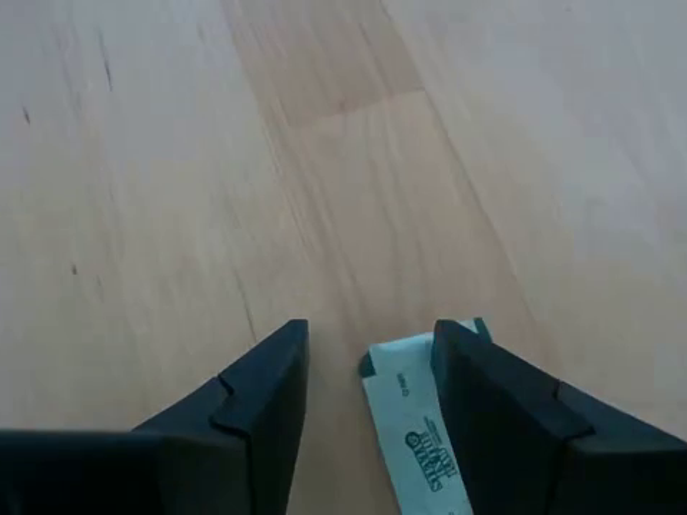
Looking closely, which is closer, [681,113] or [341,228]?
[341,228]

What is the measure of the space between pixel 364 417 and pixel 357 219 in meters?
0.05

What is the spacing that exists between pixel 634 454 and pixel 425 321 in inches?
2.77

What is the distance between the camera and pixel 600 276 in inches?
4.96

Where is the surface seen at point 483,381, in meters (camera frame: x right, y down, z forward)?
(0.023, 0.021, 0.079)

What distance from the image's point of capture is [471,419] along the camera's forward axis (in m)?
0.08

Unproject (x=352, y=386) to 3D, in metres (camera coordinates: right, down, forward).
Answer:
(0.002, 0.031, 0.111)

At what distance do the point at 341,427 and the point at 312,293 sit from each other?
32 mm

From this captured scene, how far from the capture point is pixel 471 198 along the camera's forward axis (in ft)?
0.42

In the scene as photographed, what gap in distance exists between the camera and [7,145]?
117 millimetres

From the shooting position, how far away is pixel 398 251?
122 mm

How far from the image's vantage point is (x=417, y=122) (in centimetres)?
13.3

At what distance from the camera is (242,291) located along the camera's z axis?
114 millimetres

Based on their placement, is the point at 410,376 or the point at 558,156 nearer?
the point at 410,376

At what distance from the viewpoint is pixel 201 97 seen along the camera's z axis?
5.03 inches

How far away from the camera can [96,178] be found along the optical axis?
118 millimetres

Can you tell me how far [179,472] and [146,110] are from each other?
4.43 inches

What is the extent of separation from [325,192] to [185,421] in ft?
0.25

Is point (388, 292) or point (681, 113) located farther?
point (681, 113)

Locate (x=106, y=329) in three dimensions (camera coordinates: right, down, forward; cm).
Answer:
(-5.7, 1.7, 10.7)

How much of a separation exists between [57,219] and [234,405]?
81 mm
